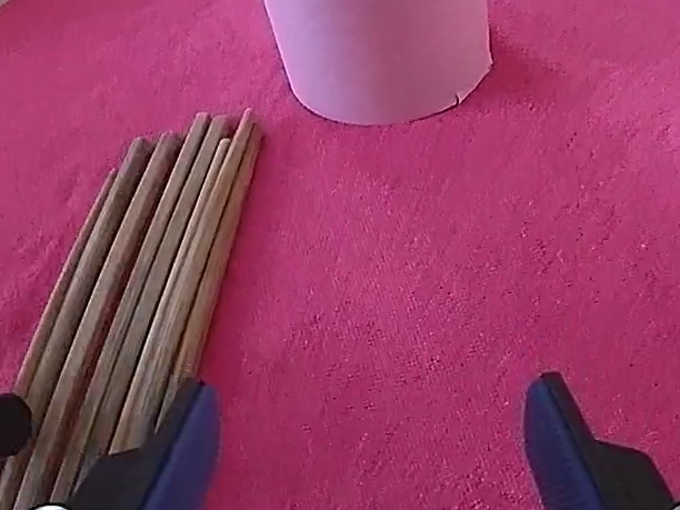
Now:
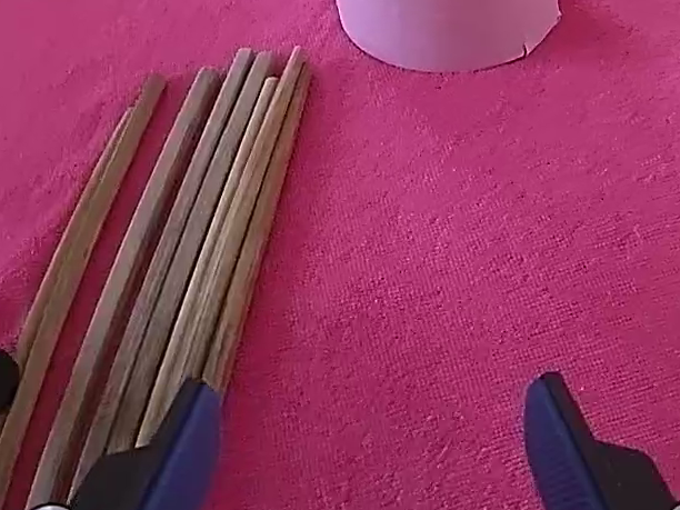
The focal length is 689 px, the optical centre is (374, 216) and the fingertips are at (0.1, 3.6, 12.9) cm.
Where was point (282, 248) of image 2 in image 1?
[234, 291]
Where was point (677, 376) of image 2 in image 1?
[604, 389]
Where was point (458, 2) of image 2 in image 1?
[390, 59]
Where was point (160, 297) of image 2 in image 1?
[125, 339]
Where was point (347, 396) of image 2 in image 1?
[290, 421]
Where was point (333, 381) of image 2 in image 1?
[278, 408]
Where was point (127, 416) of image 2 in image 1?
[95, 446]
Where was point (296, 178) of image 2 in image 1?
[247, 228]
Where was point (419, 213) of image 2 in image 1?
[357, 254]
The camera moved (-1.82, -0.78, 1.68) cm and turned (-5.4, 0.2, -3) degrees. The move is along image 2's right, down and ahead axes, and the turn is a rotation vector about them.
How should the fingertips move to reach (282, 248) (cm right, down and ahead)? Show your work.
Same point in image 1: (234, 291)
Lens distortion: small
With the camera's turn undone = (234, 291) rotated by (5.4, -0.2, 3) degrees = (230, 218)
Shift in x = 230 − 282 = -52 px
Pixels from centre = 230 − 374 = -144 px
Depth = (focal length × move right − pixels from centre × move ahead) / shift = (689 × (-1.82) − (-144) × 1.68) / (-52) = (-1253.98 − (-241.92)) / (-52) = -1012.06 / (-52) = 19.5 cm
Right of the camera = (x − centre x) × depth / focal length = (282 − 374) × 19.5 / 689 = -2.6 cm
Down from the camera = (y − centre y) × depth / focal length = (248 − 216) × 19.5 / 689 = 0.9 cm
From the fingertips = (right, down, depth) − fingertips = (-2.6, 0.9, 19.5) − (0.1, 3.6, 12.9) = (-2.7, -2.7, 6.6) cm
Would closing now pinch that exact spot? no
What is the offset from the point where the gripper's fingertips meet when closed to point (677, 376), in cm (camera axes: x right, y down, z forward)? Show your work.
Same point in image 1: (604, 389)
Lens distortion: too large to triangulate
Estimated depth ≈ 15.4 cm
Right of the camera ≈ 7.4 cm
Down from the camera ≈ 3.9 cm
From the fingertips = (right, down, depth) − fingertips = (7.4, 3.9, 15.4) − (0.1, 3.6, 12.9) = (7.3, 0.3, 2.5) cm
Would closing now pinch that exact spot? no
